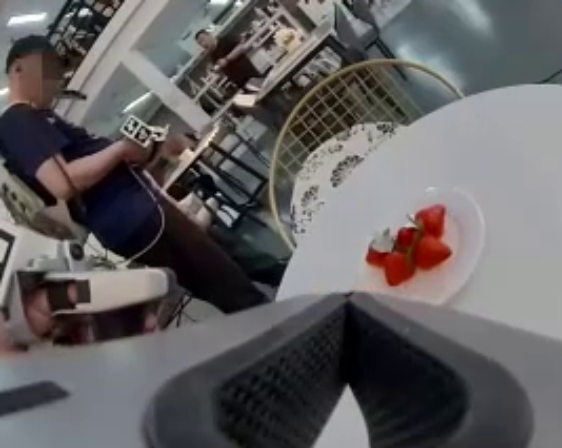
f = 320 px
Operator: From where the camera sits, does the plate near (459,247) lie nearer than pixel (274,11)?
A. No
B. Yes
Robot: B
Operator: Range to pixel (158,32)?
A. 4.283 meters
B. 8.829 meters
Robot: A
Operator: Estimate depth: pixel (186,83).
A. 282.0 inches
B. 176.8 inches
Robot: B
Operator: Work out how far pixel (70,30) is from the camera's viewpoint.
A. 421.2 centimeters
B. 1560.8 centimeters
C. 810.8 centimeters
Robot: A
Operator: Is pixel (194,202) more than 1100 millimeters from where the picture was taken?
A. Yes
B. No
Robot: A
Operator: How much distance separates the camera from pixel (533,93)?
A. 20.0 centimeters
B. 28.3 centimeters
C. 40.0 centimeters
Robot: B
